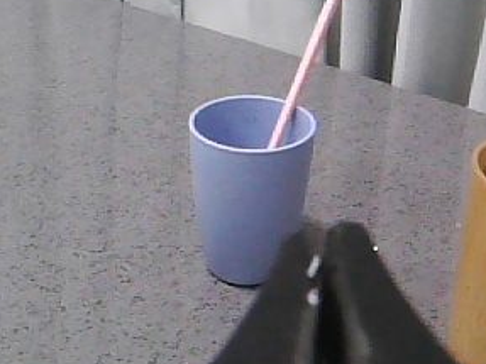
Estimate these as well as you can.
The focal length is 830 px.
Prompt: Quick one: is the blue cup under 40 mm wide? Yes or no?
Response: no

Prompt: Can u tell how long the blue cup is
Response: 121 mm

